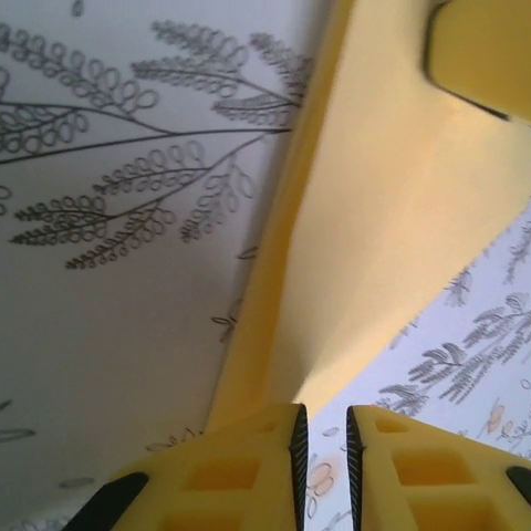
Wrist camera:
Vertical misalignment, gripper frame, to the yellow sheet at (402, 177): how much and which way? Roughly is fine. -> 0.05 m up.
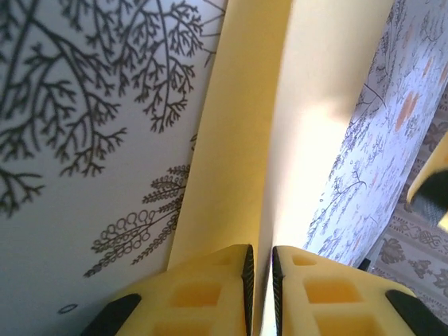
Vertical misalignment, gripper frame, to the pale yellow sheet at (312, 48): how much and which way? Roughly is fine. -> 0.06 m up.
